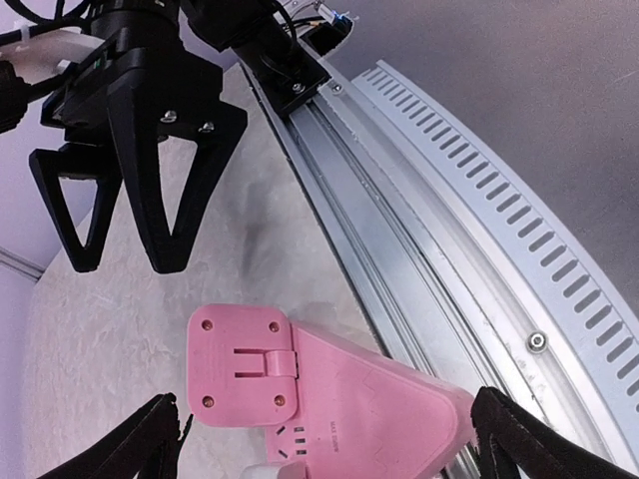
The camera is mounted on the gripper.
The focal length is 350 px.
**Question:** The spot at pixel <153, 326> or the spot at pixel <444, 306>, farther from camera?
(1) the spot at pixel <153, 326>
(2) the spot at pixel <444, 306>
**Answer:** 1

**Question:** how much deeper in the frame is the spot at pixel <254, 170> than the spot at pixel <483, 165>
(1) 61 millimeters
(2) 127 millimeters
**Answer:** 2

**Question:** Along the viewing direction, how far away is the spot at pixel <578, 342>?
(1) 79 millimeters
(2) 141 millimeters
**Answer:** 2

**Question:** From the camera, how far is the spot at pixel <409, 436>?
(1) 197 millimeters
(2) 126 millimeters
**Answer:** 2

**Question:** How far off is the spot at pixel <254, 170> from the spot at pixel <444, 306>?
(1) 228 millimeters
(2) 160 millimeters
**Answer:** 1

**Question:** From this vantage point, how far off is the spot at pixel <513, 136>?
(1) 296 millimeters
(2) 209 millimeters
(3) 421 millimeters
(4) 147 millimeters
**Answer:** 2

